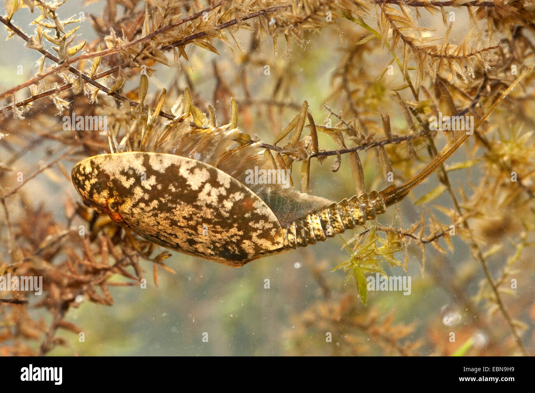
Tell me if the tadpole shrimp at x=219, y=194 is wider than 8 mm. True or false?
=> True.
